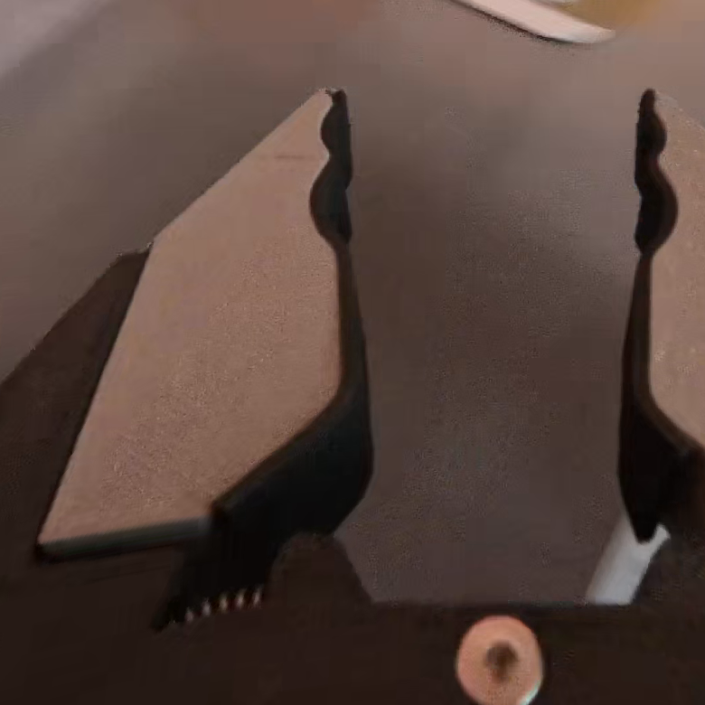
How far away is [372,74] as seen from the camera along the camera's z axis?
0.452m

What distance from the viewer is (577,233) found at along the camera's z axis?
386 mm

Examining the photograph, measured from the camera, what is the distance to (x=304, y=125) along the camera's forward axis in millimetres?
117

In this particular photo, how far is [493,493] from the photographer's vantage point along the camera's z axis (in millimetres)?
353

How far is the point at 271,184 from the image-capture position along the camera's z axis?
106mm

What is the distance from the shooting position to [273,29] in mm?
482

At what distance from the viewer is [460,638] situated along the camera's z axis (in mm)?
58
